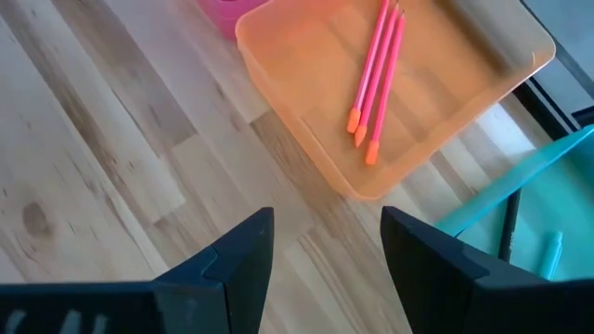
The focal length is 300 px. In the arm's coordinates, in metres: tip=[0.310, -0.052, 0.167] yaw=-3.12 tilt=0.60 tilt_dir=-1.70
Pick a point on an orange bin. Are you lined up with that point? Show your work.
Orange bin: at (306, 110)
Spot straight below the gripper: (295, 231)
Offset right in the picture ≈ 0.012 m
Offset up in the picture ≈ 0.122 m
Picture right, in the arm's axes = (cos(yaw), sin(yaw)) = (cos(-3.12), sin(-3.12)) = (-1.000, -0.022)
Picture up, in the arm's axes = (-sin(yaw), cos(yaw)) = (0.022, -1.000)
Move = offset right * picture right + offset up * picture up = 0.012 * (-1.000, -0.022) + 0.122 * (0.022, -1.000) = (-0.009, -0.122) m
New position = tip + move = (0.310, -0.052) + (-0.009, -0.122) = (0.301, -0.174) m
Distance to move = sqrt((-0.009)^2 + (-0.122)^2) = 0.122 m
Lined up (within 0.02 m)? 0.122 >= 0.02, so no
